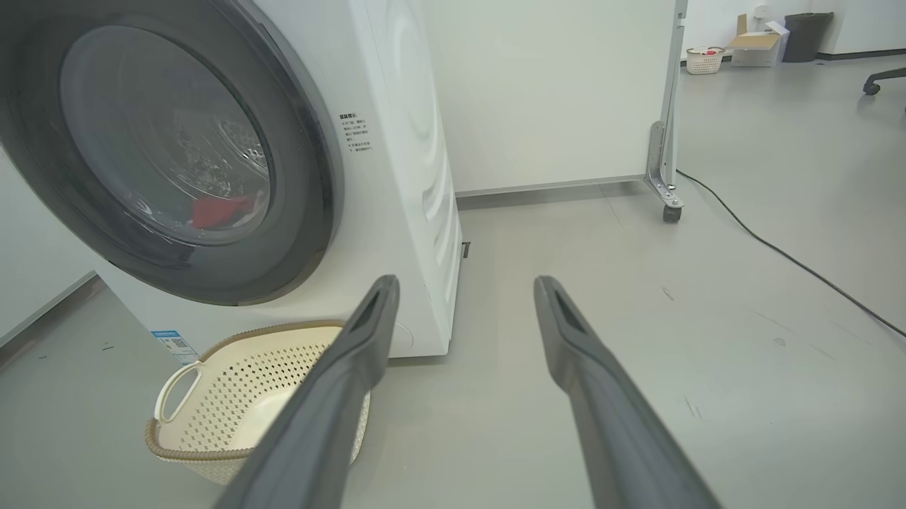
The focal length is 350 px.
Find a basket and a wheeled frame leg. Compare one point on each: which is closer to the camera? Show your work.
Basket: pixel (253, 370), depth ≈ 63.4 cm
Wheeled frame leg: pixel (659, 129), depth ≈ 94.8 cm
Compare the depths: 63.4 < 94.8
Closer to the camera: basket
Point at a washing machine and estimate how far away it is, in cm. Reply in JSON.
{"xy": [281, 211], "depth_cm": 47.2}
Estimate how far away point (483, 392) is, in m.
0.602
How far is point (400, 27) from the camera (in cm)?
51.7
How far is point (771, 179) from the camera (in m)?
1.034
